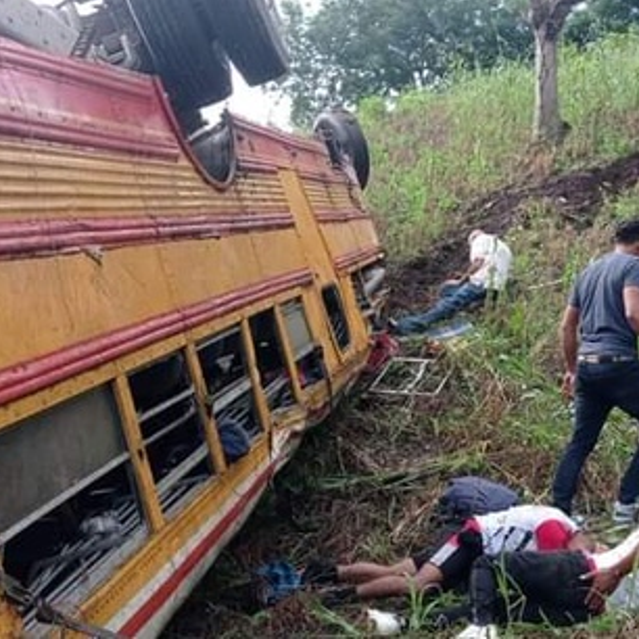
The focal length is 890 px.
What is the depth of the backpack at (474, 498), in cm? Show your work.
Opposite edges: (438, 518), (518, 491)
Physical span: about 37.9 cm
Apparent span = sqrt((518 - 438)^2 + (518 - 491)^2) = 84 px
Distance = focal length * physical span / apparent span = 890 * 37.9 / 84 = 401.6 cm
